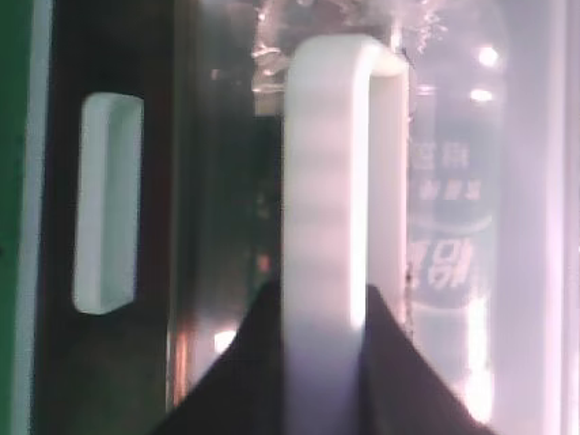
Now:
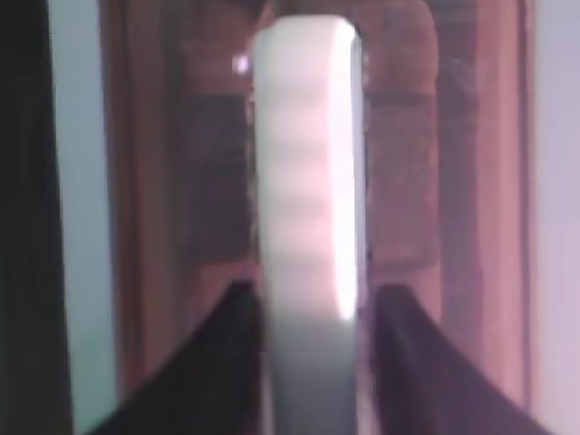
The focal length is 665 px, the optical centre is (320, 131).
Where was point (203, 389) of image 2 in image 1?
on the gripper
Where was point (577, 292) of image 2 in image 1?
out of view
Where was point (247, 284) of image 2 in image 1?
on the gripper
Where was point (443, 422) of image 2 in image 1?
on the gripper
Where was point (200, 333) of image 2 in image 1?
on the gripper
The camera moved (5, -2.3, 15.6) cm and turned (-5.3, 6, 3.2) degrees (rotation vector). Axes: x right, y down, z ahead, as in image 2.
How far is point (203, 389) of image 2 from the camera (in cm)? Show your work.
In image 1: it moves with the camera, so can't triangulate
Depth ≈ 8.1 cm
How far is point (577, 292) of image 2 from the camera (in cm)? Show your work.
In image 1: out of view, so can't triangulate
Depth ≈ 11.6 cm
